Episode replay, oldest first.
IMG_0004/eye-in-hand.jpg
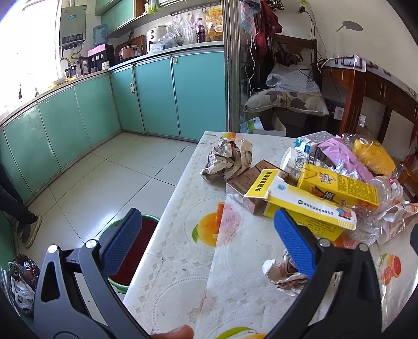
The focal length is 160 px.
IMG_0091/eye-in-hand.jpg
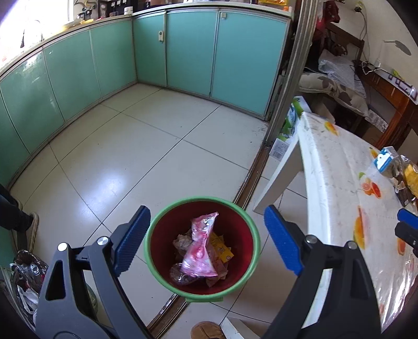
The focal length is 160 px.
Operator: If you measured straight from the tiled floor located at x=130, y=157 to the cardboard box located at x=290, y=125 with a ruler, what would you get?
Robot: A string stretched from the tiled floor located at x=130, y=157 to the cardboard box located at x=290, y=125 would measure 88.1 cm.
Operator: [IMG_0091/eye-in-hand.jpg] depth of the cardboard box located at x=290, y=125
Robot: Along the camera's viewing axis, the cardboard box located at x=290, y=125 is 79.9 cm out.
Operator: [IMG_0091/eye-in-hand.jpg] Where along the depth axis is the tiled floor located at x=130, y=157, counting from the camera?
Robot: The tiled floor located at x=130, y=157 lies at roughly 77.4 cm from the camera.
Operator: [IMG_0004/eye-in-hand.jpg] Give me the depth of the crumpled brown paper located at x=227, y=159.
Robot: The crumpled brown paper located at x=227, y=159 is at a depth of 23.6 cm.
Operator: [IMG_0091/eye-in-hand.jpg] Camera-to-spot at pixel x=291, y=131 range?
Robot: The spot at pixel x=291, y=131 appears at a camera distance of 77.9 cm.
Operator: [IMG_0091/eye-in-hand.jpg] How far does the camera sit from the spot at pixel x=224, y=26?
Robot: The z-distance from the camera to the spot at pixel x=224, y=26 is 70.7 cm.
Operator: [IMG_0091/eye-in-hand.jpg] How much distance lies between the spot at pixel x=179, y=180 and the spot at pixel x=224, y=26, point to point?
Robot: The actual distance between the spot at pixel x=179, y=180 and the spot at pixel x=224, y=26 is close to 93.6 cm.
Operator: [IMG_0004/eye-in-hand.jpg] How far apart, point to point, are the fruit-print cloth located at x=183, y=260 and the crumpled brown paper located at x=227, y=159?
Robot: The actual distance between the fruit-print cloth located at x=183, y=260 and the crumpled brown paper located at x=227, y=159 is close to 15.1 cm.
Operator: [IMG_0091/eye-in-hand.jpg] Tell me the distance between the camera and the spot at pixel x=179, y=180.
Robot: The spot at pixel x=179, y=180 lies at roughly 70.7 cm from the camera.
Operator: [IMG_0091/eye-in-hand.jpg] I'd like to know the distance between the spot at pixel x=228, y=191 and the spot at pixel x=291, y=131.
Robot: The estimated distance from the spot at pixel x=291, y=131 to the spot at pixel x=228, y=191 is 48.1 cm.
